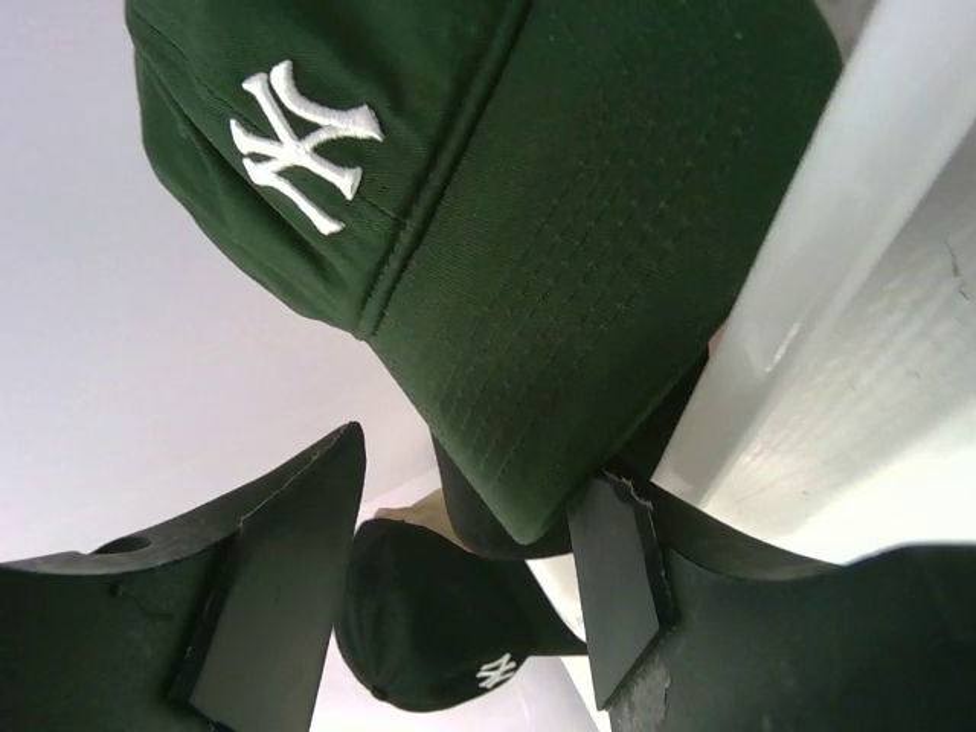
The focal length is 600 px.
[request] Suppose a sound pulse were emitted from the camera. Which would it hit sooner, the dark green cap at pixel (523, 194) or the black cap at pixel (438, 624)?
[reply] the dark green cap
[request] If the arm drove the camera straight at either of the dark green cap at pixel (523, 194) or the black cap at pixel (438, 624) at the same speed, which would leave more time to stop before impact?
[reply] the black cap
